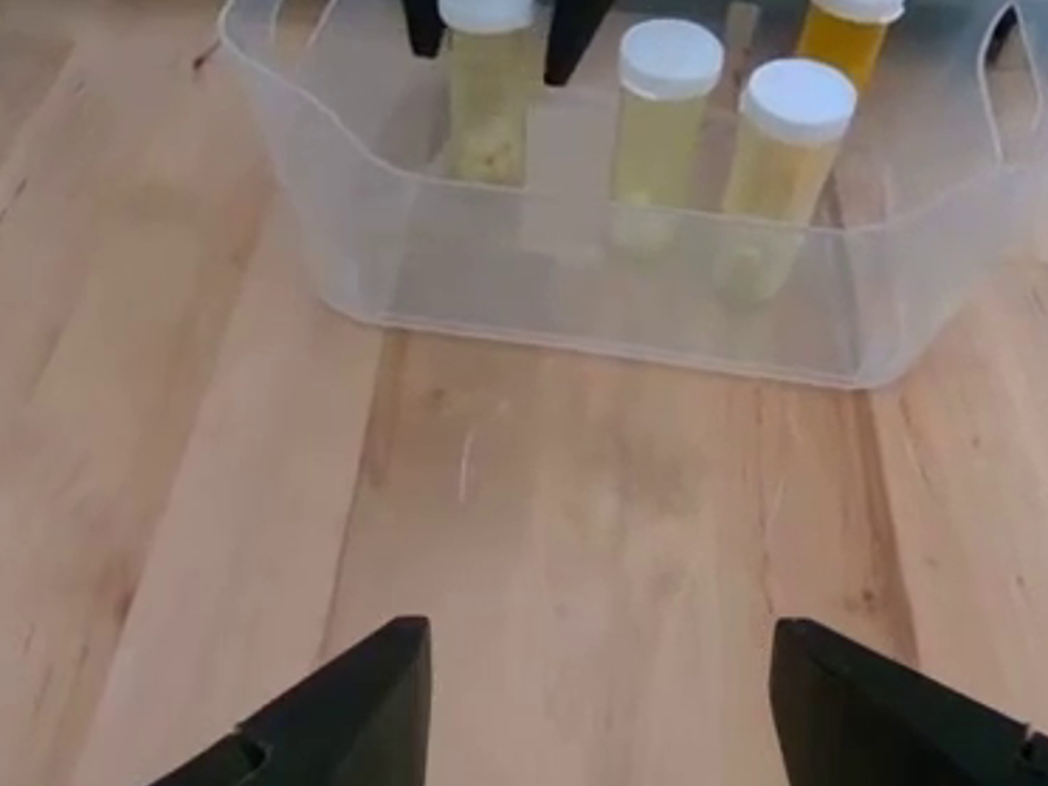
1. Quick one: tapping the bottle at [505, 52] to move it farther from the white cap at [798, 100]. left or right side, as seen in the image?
right
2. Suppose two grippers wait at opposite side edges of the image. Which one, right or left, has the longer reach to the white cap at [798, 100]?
left
